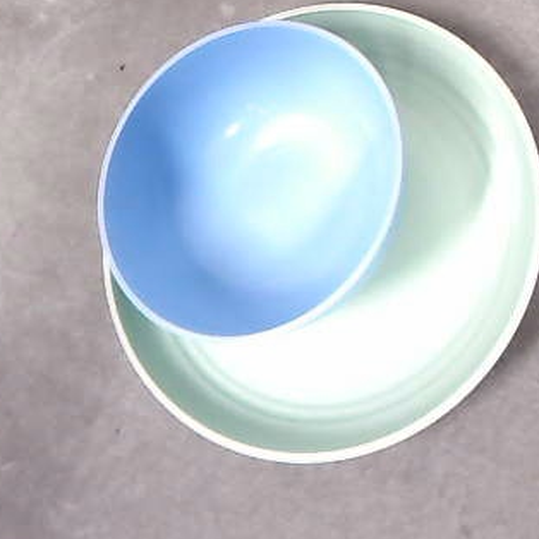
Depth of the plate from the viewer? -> It's 31.3 cm away.
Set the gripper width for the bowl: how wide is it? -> That'd be about 12.6 cm.
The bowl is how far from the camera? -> Maybe 37.3 cm.
